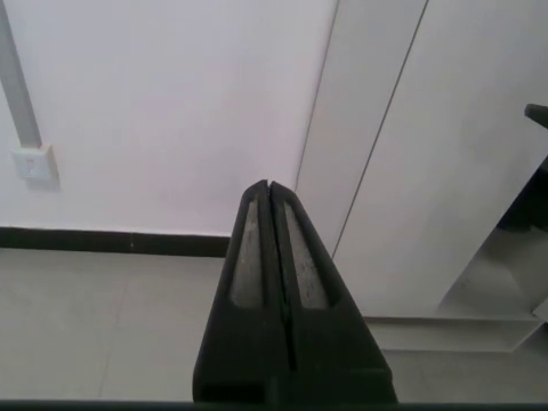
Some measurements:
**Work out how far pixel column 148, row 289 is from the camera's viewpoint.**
Depth: 85.7 cm.

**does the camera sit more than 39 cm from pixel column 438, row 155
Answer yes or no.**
yes

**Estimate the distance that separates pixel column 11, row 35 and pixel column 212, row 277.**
About 62.8 cm.

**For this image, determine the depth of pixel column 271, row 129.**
I'd say 77.7 cm.

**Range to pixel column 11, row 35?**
Around 60.4 cm.

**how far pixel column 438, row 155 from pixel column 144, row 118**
Close to 53.1 cm.

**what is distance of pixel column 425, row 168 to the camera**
Looks like 54.3 cm.

